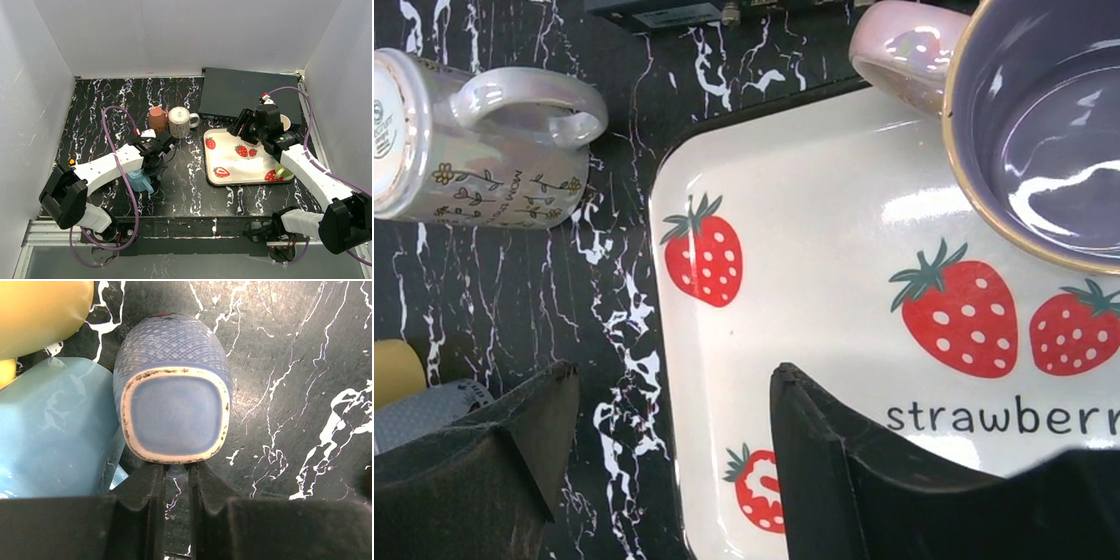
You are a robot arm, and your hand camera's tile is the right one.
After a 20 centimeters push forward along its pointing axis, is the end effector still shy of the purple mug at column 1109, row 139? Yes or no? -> no
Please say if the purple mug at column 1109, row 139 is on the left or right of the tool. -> I'd say right.
